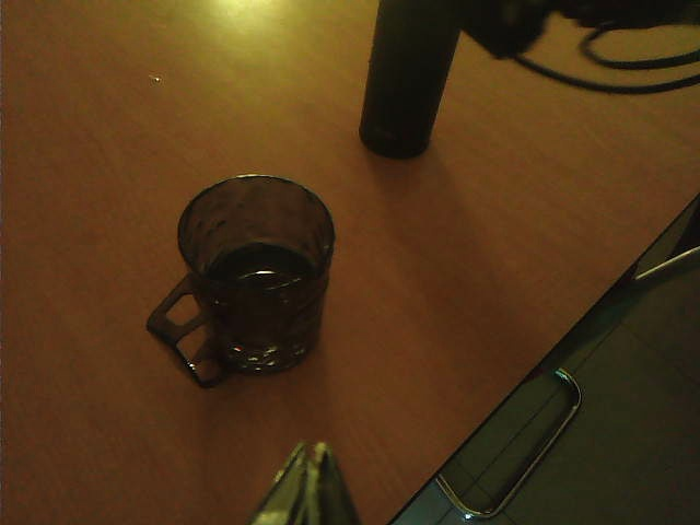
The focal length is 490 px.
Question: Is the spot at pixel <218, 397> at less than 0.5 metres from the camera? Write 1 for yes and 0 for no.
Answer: 1

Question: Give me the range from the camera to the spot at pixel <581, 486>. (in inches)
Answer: 41.2

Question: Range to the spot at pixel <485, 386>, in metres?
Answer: 0.315

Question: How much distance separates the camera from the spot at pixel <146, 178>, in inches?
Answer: 15.5

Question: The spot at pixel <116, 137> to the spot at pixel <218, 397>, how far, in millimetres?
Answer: 251

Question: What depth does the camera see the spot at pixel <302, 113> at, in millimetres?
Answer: 461

